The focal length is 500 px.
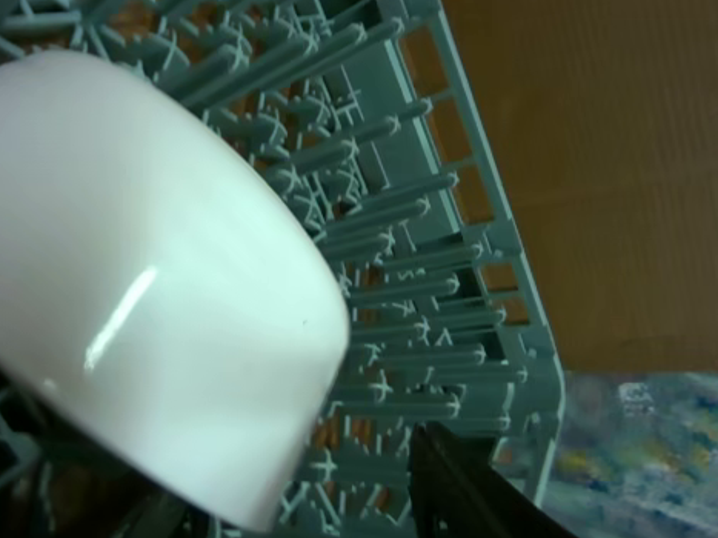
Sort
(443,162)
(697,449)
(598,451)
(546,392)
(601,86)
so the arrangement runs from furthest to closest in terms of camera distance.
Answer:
(598,451) > (697,449) > (601,86) > (546,392) > (443,162)

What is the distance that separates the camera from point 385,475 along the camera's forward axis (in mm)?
281

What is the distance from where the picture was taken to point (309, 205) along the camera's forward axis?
30.9 cm

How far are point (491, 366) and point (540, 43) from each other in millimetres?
298

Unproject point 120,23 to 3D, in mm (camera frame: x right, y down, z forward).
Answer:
(-117, -120, 232)

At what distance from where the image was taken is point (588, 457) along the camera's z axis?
647 millimetres

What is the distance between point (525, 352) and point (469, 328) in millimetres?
52

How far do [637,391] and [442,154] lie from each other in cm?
37.9

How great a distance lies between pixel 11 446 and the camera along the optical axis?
166 millimetres

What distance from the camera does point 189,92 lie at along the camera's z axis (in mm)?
244

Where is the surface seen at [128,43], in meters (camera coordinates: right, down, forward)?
(-0.108, -0.106, 0.223)

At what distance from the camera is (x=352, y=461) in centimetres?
29.1

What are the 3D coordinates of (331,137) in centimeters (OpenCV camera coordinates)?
(-1.7, -7.8, 29.5)

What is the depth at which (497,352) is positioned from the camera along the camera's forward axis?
43.1 cm

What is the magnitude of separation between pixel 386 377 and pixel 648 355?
0.33m

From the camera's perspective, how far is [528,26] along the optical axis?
0.47 m

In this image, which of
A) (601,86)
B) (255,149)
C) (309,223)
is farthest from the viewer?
(601,86)

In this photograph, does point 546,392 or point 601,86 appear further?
point 601,86

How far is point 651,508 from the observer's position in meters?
0.64

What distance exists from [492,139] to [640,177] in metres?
0.14

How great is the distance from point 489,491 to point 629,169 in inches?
19.40

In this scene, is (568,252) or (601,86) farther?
(568,252)

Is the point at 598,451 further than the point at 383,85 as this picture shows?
Yes
